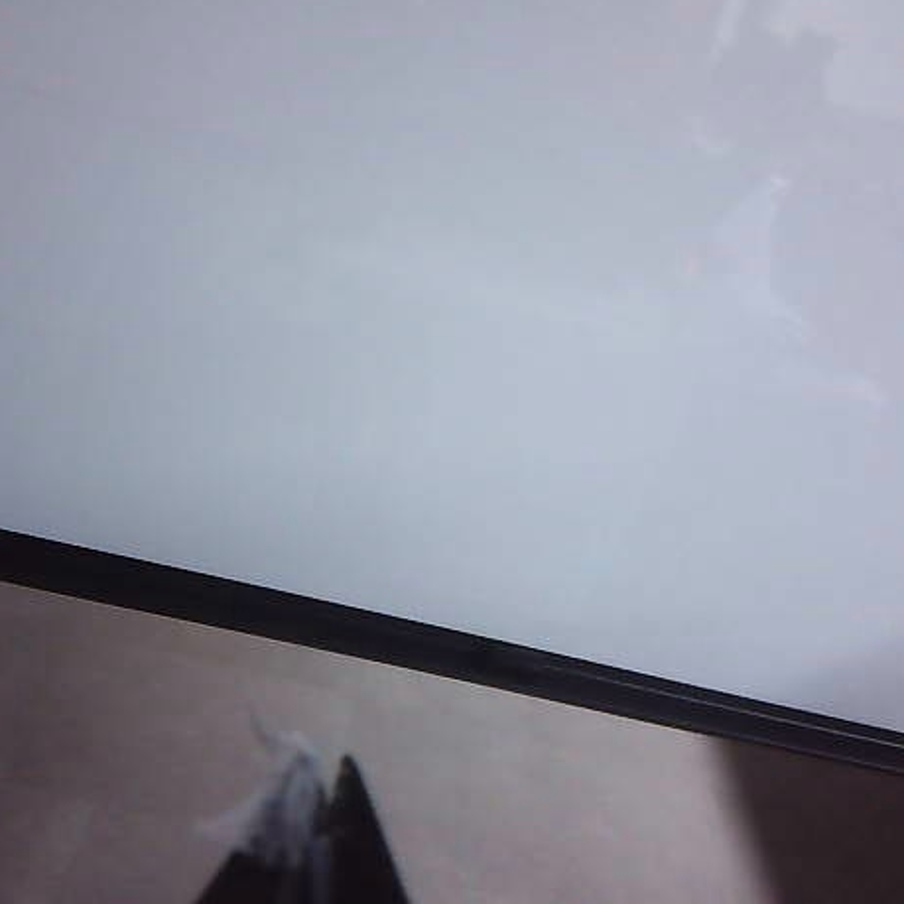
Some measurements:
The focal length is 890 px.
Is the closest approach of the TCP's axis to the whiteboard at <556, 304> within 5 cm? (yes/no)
No.
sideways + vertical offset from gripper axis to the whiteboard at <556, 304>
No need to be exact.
The in-plane displacement from the gripper axis to the whiteboard at <556, 304> amounts to 8 cm to the right and 8 cm down.
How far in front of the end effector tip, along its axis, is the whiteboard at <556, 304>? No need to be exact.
The approach depth from the fingertips to the whiteboard at <556, 304> is about 36 cm.
